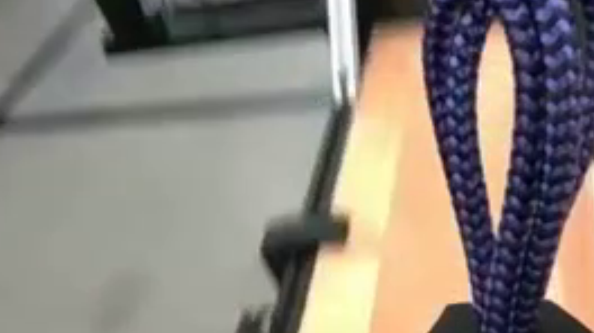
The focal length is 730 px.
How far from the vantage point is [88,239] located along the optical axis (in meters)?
1.93

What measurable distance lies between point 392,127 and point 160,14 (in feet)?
0.96

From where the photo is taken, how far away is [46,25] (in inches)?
118.22

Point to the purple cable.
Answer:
(523, 93)

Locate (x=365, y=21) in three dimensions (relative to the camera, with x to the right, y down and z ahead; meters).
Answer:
(0.063, -0.128, 0.654)

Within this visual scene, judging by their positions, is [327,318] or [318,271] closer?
[327,318]

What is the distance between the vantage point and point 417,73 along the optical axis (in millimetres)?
604

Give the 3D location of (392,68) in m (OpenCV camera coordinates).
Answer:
(0.083, -0.082, 0.618)

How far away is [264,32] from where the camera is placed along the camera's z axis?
28.54 inches

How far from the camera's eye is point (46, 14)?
3097 mm

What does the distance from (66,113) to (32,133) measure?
4.60 inches

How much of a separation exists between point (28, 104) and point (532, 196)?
2646 mm

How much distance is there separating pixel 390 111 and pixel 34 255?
1.56 m

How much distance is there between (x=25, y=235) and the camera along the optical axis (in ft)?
6.62

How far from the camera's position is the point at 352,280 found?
1.501 feet

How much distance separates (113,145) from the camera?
222.8 centimetres

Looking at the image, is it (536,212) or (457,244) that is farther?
(457,244)

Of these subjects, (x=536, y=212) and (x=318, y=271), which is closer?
(x=536, y=212)
